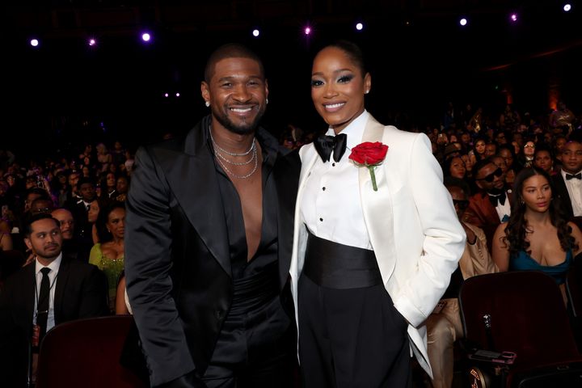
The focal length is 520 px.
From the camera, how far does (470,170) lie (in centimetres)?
794

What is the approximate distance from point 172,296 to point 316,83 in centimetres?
104

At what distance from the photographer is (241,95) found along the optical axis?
207 centimetres

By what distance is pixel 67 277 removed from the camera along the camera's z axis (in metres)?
3.61

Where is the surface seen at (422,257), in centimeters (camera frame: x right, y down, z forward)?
(51, 24, 200)

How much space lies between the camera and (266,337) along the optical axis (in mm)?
2078

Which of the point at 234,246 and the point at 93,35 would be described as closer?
the point at 234,246

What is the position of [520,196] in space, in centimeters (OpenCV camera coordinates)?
(168, 1, 380)

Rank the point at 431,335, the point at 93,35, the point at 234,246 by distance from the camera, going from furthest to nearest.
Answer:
1. the point at 93,35
2. the point at 431,335
3. the point at 234,246

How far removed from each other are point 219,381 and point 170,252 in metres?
0.54

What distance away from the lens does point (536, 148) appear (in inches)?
279

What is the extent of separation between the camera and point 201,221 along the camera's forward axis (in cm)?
193

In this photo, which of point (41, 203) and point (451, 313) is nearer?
point (451, 313)

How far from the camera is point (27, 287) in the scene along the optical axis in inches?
142

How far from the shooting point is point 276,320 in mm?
2125

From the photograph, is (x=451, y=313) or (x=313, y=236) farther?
(x=451, y=313)

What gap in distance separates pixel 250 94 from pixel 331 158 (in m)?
0.44

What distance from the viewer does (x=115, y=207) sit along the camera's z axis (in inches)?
182

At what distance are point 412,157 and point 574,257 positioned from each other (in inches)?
92.4

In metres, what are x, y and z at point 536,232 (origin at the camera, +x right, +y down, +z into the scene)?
(1.77, 0.28, 3.74)

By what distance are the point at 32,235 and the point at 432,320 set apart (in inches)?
114

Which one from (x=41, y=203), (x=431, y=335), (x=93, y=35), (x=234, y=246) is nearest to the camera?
(x=234, y=246)

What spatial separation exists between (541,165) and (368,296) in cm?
542
